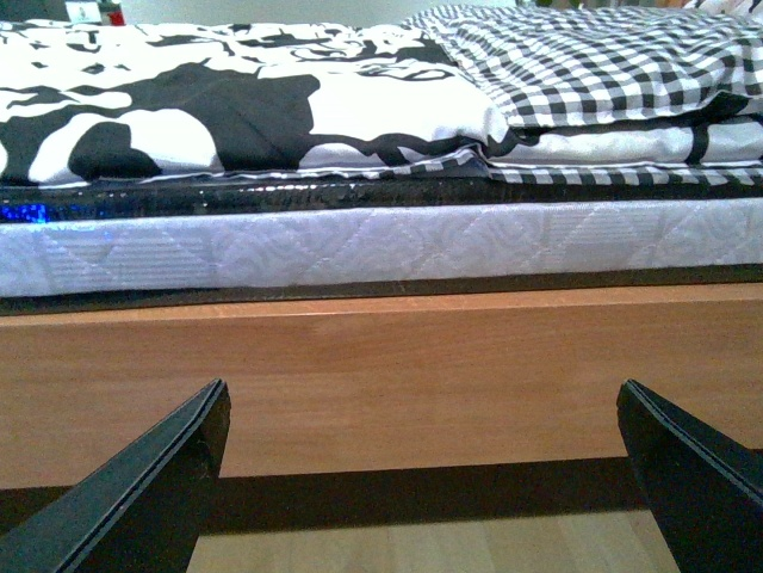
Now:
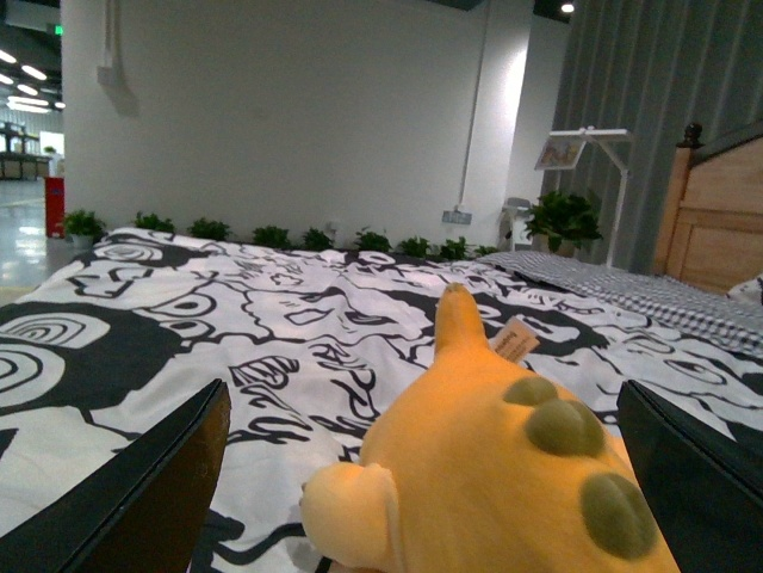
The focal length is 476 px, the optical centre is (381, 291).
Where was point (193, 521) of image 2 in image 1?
on the gripper
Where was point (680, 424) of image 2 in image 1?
on the gripper
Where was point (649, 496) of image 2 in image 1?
on the gripper
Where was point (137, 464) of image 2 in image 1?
on the gripper
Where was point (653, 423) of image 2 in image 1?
on the gripper
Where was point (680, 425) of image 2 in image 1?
on the gripper
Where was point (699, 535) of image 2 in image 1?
on the gripper
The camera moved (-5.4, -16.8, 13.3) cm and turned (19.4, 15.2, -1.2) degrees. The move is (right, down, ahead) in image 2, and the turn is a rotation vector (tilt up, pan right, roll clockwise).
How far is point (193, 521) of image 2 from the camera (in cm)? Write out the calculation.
In image 1: it moves with the camera, so can't triangulate
Depth by eye ≈ 8.6 cm
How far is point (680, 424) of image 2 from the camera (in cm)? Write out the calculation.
In image 1: it moves with the camera, so can't triangulate
Depth by eye ≈ 8.5 cm
